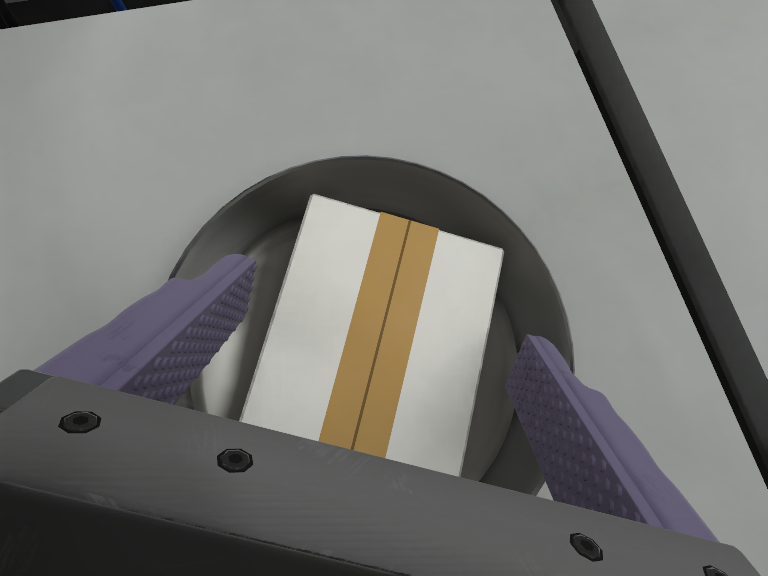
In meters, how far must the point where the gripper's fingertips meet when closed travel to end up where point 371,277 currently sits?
0.028

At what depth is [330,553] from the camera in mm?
56

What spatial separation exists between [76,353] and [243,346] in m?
0.149

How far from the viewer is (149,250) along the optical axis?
9.78 inches

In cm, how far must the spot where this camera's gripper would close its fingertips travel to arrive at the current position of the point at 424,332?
2.5

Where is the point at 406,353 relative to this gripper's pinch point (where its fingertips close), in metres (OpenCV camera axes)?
(0.009, 0.013, 0.015)

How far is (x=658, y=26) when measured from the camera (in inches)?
12.98

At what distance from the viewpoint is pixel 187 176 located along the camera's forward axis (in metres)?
0.260

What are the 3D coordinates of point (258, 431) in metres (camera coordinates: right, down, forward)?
(-0.019, 0.021, 0.072)

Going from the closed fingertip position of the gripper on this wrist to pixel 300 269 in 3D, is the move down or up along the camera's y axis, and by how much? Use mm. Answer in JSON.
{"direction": "up", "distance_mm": 22}

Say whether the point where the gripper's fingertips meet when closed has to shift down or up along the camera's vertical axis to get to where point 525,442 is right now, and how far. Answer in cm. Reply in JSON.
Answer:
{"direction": "down", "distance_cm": 5.7}

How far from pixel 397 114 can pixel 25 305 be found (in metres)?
0.220

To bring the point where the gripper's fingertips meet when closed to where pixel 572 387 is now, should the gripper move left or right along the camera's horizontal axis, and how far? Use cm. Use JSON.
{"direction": "right", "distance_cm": 5.6}

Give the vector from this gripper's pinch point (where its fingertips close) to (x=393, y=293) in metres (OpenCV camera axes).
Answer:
(0.003, -0.012, 0.020)

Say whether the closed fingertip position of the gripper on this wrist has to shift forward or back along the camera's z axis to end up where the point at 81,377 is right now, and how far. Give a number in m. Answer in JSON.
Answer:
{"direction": "back", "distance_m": 0.097}

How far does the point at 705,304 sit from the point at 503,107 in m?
0.179

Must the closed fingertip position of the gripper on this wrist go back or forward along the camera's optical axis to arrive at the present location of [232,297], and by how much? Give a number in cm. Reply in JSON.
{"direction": "back", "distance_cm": 2.9}

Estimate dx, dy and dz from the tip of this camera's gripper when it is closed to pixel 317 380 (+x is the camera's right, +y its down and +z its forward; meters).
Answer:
(-0.027, 0.023, 0.008)

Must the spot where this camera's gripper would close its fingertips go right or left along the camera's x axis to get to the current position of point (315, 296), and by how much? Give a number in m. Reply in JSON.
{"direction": "left", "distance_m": 0.029}

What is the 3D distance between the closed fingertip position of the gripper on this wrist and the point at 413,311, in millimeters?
23
